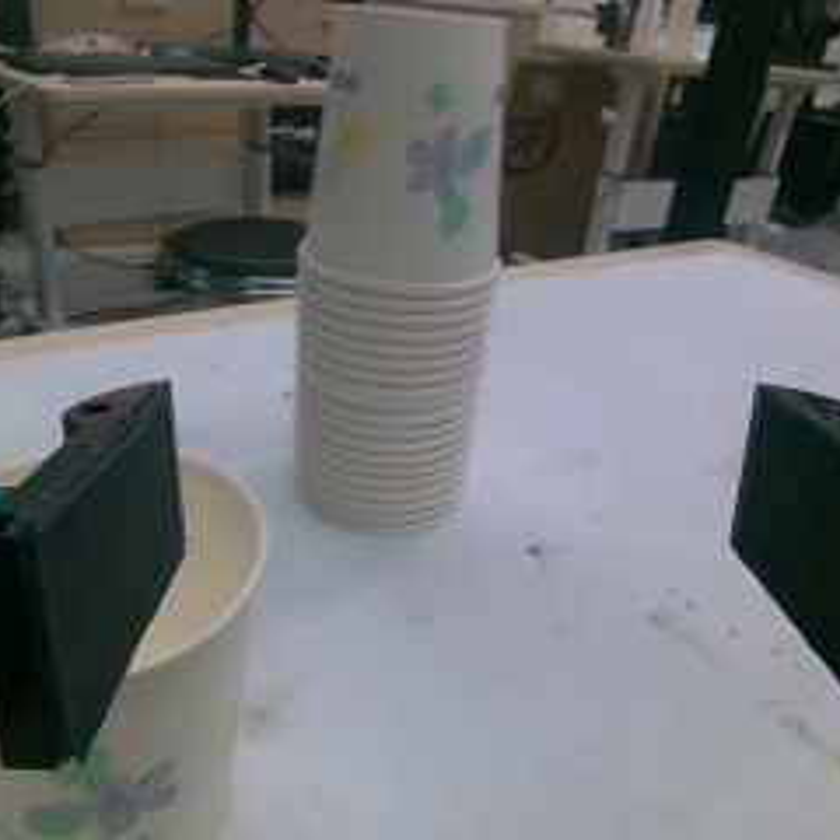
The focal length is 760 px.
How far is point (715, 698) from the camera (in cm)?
23.6
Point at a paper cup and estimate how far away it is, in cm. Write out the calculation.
Pixel: (404, 194)
Endpoints: (319, 138), (497, 153)
Span in pixels = √((497 - 319)² + (153 - 138)²) = 179 px
True span ≈ 5.7 cm
Depth = focal length · true span / span in pixels = 760 · 5.7 / 179 = 24.2 cm
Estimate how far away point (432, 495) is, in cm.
29.4
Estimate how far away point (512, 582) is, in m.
0.275
